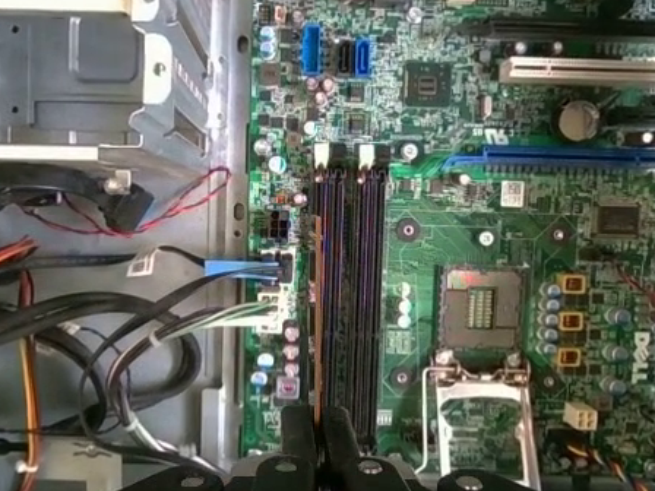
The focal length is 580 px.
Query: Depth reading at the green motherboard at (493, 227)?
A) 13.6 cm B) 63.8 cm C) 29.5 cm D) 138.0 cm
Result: C
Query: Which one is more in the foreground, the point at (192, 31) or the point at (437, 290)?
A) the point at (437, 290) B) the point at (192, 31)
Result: B
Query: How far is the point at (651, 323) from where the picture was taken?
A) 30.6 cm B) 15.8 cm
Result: A
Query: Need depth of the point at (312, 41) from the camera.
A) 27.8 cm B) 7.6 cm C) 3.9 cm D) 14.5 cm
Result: A
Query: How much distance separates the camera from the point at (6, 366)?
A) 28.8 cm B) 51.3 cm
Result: A
